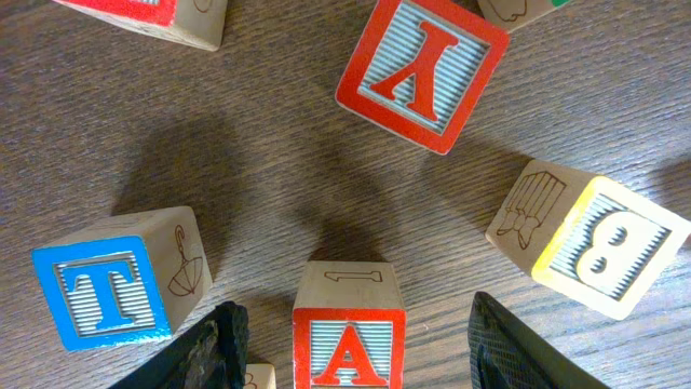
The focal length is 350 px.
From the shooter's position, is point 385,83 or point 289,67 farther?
point 289,67

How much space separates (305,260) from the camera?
12.2cm

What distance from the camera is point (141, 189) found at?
0.117 meters

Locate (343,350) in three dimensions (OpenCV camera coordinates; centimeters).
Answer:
(-0.1, 4.2, 9.5)

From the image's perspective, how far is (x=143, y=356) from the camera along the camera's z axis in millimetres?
131

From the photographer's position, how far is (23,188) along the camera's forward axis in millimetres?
117

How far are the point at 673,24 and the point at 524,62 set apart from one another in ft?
0.145

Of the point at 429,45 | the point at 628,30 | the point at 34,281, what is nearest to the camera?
the point at 429,45

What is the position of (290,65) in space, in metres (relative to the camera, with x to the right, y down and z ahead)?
(-0.017, -0.040, 0.108)

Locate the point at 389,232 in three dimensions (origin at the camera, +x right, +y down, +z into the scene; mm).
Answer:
(15, 13, 119)

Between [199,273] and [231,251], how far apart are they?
1.3 cm

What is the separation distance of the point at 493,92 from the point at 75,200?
0.468 ft

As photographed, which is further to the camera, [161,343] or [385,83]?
[161,343]

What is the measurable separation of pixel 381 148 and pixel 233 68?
52mm

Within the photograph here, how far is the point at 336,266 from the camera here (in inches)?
4.62

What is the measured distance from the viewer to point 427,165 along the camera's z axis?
0.114m

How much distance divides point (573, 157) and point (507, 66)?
0.121ft

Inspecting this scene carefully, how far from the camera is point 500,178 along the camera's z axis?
0.115 meters

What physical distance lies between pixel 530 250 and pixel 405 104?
0.169ft

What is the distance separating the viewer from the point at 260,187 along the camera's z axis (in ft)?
0.382

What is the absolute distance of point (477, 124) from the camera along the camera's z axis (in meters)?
0.111

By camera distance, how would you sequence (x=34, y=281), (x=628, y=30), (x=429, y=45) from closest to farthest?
(x=429, y=45) < (x=628, y=30) < (x=34, y=281)
